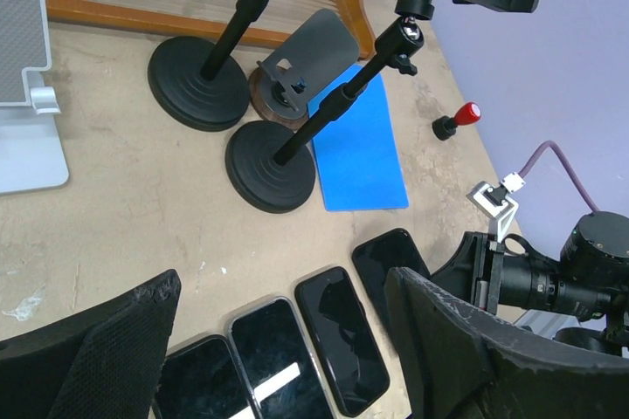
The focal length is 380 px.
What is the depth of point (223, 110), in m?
0.405
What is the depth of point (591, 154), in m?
0.677
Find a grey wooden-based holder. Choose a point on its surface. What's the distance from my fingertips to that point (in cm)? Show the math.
Where the fingertips would meet: at (289, 276), depth ≈ 14.8 cm
Grey wooden-based holder: at (318, 50), depth ≈ 40.7 cm
Forward = object depth - fingertip depth = 40.7 - 14.8 = 25.9 cm
Right of the fingertips ≈ 1.7 cm
Down from the fingertips ≈ -20.2 cm
Distance = √(forward² + right² + down²) = √(25.9² + 1.7² + (-20.2)²) = 32.9 cm
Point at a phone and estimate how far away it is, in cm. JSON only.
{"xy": [330, 307], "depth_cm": 41.2}
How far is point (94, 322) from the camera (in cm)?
9.1
